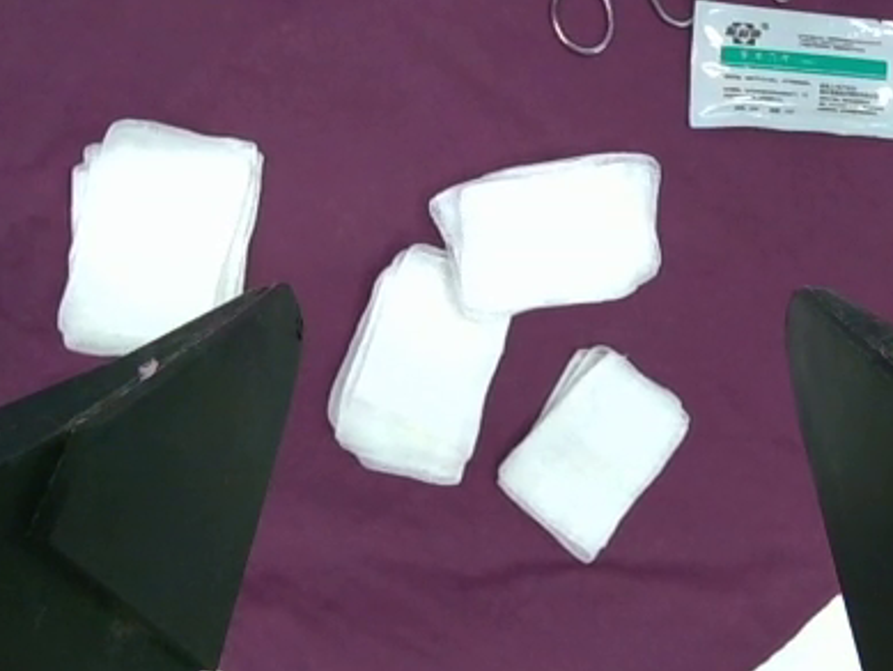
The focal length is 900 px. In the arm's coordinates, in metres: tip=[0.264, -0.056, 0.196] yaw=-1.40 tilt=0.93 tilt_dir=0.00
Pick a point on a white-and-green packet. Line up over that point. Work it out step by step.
White-and-green packet: at (800, 70)
Where the gripper would land: (449, 260)
Gap right in the picture ≈ 0.139 m
Gap up in the picture ≈ 0.074 m
Picture right, in the arm's axes = (cos(yaw), sin(yaw)) = (cos(-1.40), sin(-1.40)) = (0.170, -0.985)
Picture up, in the arm's axes = (-sin(yaw), cos(yaw)) = (0.985, 0.170)
Move = gap right · picture right + gap up · picture up = 0.139 · (0.170, -0.985) + 0.074 · (0.985, 0.170) = (0.097, -0.124) m
New position = tip + move = (0.264, -0.056) + (0.097, -0.124) = (0.361, -0.180) m
Length of the move = √(0.097² + (-0.124)²) = 0.157 m
Lined up already (within 0.02 m)? 0.157 ≥ 0.02, so no
